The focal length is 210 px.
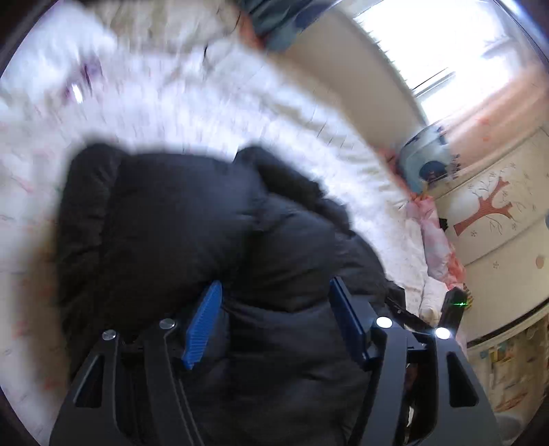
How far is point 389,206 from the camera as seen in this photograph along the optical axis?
81.1cm

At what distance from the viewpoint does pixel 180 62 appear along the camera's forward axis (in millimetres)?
322

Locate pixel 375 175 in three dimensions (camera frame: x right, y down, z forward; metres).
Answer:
(0.427, -0.239, 0.810)

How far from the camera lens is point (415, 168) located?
1.098 metres

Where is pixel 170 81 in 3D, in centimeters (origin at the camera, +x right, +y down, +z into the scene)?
(-19.6, -27.8, 28.2)

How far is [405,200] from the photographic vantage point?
3.097 ft

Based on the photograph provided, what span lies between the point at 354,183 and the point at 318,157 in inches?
7.44

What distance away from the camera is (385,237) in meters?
0.647

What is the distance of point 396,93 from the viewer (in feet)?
2.728

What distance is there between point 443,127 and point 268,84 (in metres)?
1.091

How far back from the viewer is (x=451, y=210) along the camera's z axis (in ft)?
4.272

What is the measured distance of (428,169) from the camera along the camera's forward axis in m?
1.092

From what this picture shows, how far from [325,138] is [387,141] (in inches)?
29.07

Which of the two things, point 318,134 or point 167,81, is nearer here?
point 167,81

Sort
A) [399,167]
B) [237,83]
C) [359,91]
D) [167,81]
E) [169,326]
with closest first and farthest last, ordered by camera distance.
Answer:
[169,326], [167,81], [237,83], [359,91], [399,167]

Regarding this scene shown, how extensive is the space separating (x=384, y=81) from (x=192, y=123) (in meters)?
1.062

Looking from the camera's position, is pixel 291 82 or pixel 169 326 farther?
pixel 291 82
